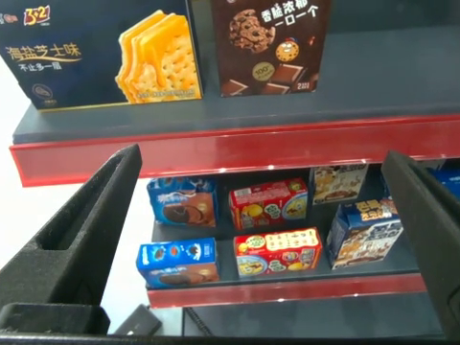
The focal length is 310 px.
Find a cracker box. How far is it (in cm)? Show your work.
Pixel: (276, 252)
Opposite edges: (236, 257), (321, 247)
Apparent size = √((321 - 236)² + (257 - 247)²) = 86 px
Actual size ≈ 14.1 cm
Distance from the camera = focal length · actual size / apparent size = 310 · 14.1 / 86 = 50.8 cm
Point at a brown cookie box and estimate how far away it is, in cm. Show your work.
Pixel: (269, 30)
Opposite edges: (217, 48), (323, 48)
Apparent size = 323 - 217 = 106 px
Actual size ≈ 8.3 cm
Distance from the camera = focal length · actual size / apparent size = 310 · 8.3 / 106 = 24.3 cm
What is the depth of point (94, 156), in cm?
26.3
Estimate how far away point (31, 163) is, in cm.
26.3
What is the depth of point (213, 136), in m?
0.258
